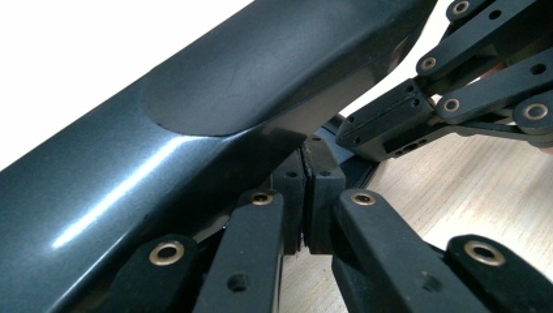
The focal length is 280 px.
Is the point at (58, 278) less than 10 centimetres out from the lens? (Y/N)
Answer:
Y
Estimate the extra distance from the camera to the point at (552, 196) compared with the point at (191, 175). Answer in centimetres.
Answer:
approximately 8.0 centimetres
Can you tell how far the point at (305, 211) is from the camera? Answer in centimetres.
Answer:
approximately 8.8 centimetres
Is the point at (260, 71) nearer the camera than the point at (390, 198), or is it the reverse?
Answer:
the point at (260, 71)
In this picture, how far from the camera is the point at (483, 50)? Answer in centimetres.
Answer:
approximately 10.2 centimetres
